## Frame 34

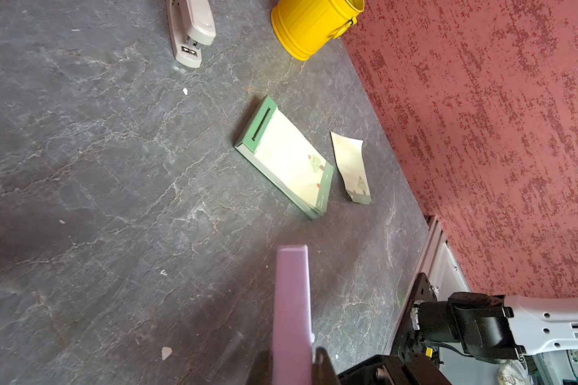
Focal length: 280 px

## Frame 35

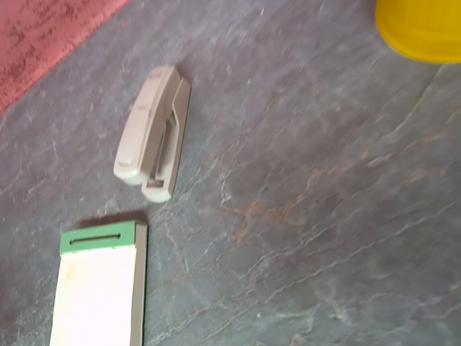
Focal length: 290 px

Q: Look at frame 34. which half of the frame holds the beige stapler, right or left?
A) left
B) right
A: A
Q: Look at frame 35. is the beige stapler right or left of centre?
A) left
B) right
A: A
